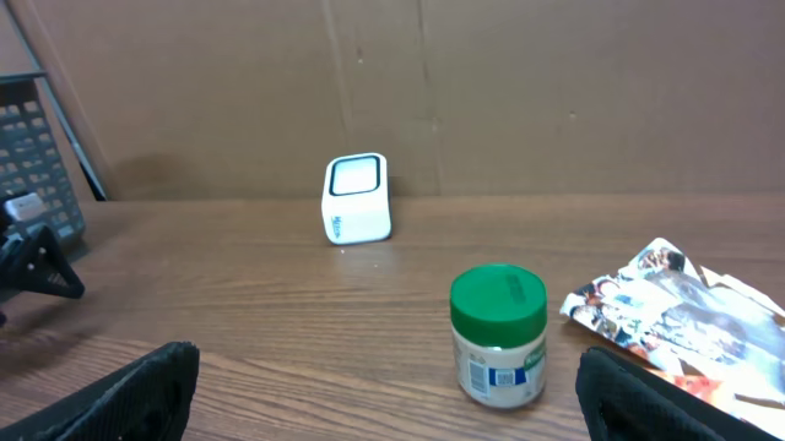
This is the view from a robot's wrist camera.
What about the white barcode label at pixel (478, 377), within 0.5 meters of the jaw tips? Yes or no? Yes.
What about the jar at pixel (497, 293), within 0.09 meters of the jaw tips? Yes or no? No.
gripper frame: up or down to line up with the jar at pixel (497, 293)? Down.
